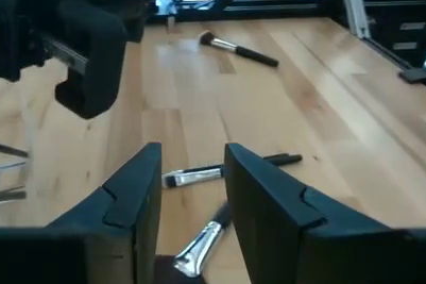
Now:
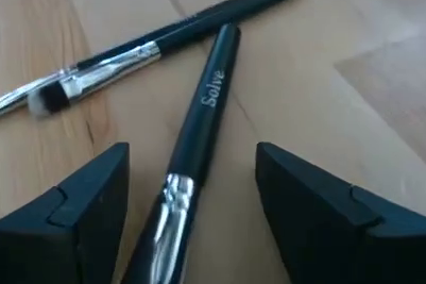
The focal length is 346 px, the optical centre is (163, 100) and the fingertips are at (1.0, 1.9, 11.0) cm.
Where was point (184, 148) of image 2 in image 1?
[219, 213]
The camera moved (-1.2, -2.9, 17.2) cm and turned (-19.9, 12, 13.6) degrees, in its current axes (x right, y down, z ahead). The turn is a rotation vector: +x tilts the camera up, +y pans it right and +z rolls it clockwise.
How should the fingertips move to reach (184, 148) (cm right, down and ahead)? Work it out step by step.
Match in image 1: (219, 213)
Lens distortion: small
Corrected for the turn = (219, 213) rotated by (19.9, -12, -13.6) degrees = (155, 82)
Parallax in y = 82 - 148 = -66 px
Pixels from centre = 82 - 100 = -18 px
Depth = (focal length * move down - pixels from centre * move ahead) / parallax = (346 * (-2.9) - (-18) * 17.2) / (-66) = (-1003.4 - (-309.6)) / (-66) = -693.8 / (-66) = 10.5 cm
Right of the camera = (x - centre x) * depth / focal length = (184 - 163) * 10.5 / 346 = 0.6 cm
Down from the camera = (y - centre y) * depth / focal length = (148 - 100) * 10.5 / 346 = 1.5 cm
From the fingertips = (right, down, depth) - fingertips = (0.6, 1.5, 10.5) - (1.0, 1.9, 11.0) = (-0.4, -0.4, -0.5) cm
Is that point where the fingertips would close? yes
